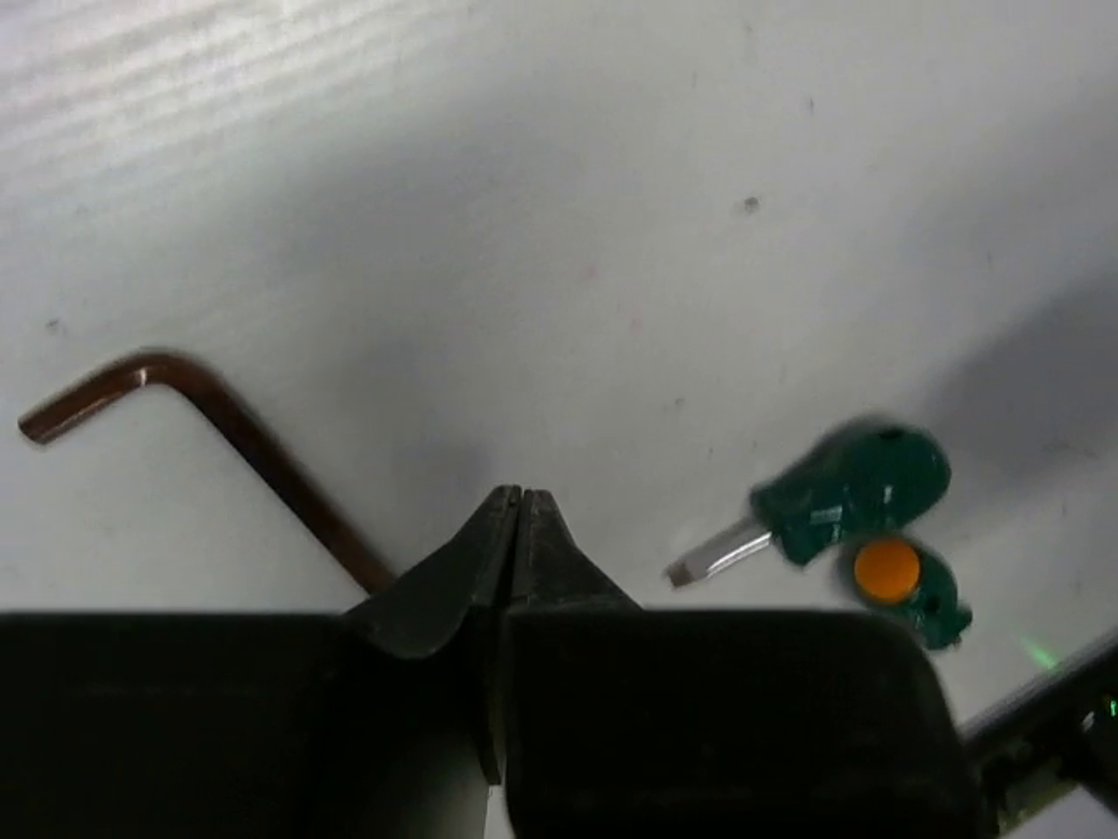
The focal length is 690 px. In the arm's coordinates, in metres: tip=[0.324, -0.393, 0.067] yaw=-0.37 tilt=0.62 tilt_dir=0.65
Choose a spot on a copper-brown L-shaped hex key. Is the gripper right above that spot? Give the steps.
Copper-brown L-shaped hex key: pixel (63, 411)
Spot straight below the gripper: (465, 423)
Gap right in the image ≈ -0.096 m
Gap up in the image ≈ 0.015 m
Image right, in the arm's axes = (cos(yaw), sin(yaw)) = (cos(-0.37), sin(-0.37)) = (0.932, -0.362)
Image up, in the arm's axes = (-sin(yaw), cos(yaw)) = (0.362, 0.932)
Move = gap right · image right + gap up · image up = -0.096 · (0.932, -0.362) + 0.015 · (0.362, 0.932) = (-0.084, 0.049) m
New position = tip + move = (0.324, -0.393) + (-0.084, 0.049) = (0.240, -0.344) m
Distance to move = √((-0.084)² + 0.049²) = 0.097 m
Lined up (within 0.02 m)? 0.097 ≥ 0.02, so no
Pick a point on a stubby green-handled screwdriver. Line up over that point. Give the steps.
Stubby green-handled screwdriver: pixel (876, 476)
Spot straight below the gripper: (465, 423)
Gap right in the image ≈ 0.126 m
Gap up in the image ≈ -0.024 m
Image right, in the arm's axes = (cos(yaw), sin(yaw)) = (cos(-0.37), sin(-0.37)) = (0.932, -0.362)
Image up, in the arm's axes = (-sin(yaw), cos(yaw)) = (0.362, 0.932)
Move = gap right · image right + gap up · image up = 0.126 · (0.932, -0.362) + (-0.024) · (0.362, 0.932) = (0.109, -0.068) m
New position = tip + move = (0.324, -0.393) + (0.109, -0.068) = (0.433, -0.461) m
Distance to move = √(0.109² + (-0.068)²) = 0.128 m
Already lined up (within 0.02 m)? 0.128 ≥ 0.02, so no
